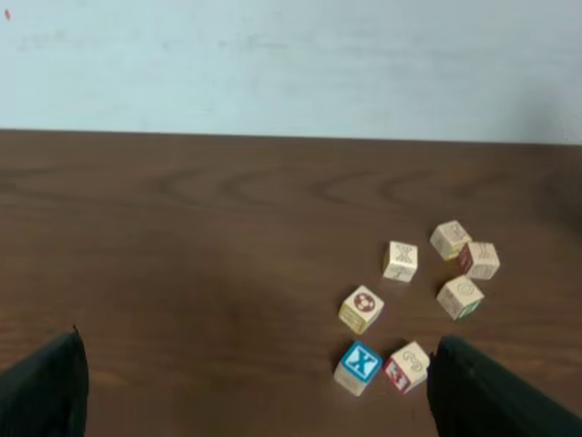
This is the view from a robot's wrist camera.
How should the TCP move, along its own three axes, to reach the block at 357,367? Estimate: 8.7 cm right, 26.5 cm down and 25.0 cm forward.
